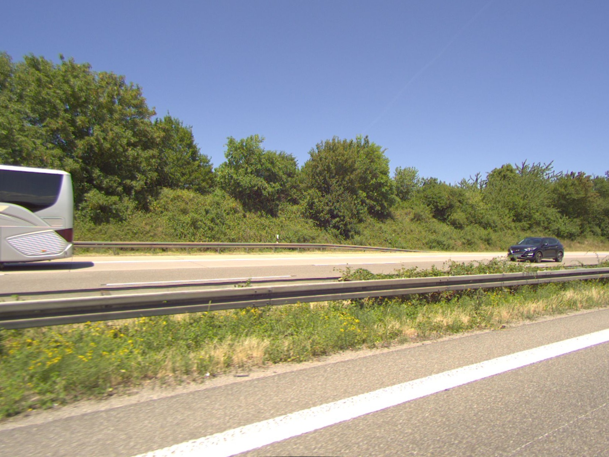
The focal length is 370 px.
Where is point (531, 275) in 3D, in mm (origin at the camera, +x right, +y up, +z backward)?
(5471, -1095, -9041)

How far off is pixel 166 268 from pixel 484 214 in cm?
4271

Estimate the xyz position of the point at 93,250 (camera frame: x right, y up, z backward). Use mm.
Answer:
(-7956, -808, -14111)

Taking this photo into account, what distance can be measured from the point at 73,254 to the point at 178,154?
1859 centimetres

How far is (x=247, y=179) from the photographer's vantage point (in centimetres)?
3054

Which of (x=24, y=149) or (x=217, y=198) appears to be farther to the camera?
(x=217, y=198)

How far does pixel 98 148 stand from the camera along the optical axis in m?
26.0

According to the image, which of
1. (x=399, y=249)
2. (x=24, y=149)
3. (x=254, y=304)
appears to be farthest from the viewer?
(x=399, y=249)

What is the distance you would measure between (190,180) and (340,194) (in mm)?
13191

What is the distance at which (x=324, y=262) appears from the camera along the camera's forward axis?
18403mm

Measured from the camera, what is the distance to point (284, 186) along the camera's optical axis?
35.9 m

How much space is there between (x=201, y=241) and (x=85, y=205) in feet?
31.7

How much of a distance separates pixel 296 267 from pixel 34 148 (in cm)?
1982

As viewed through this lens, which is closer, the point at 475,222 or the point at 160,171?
the point at 160,171

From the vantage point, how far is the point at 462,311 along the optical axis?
680cm

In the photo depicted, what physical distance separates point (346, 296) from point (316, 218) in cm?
2732

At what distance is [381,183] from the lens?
39047 mm

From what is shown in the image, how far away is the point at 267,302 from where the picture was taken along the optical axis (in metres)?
5.52

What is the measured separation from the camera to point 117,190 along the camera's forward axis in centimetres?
1451

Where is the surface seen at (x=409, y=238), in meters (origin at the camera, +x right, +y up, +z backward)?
(10.56, -0.97, -37.61)

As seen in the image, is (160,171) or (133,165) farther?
(160,171)

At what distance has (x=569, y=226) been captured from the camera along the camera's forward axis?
55223mm

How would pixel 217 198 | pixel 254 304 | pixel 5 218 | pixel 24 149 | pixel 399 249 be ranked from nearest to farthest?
1. pixel 254 304
2. pixel 5 218
3. pixel 24 149
4. pixel 217 198
5. pixel 399 249
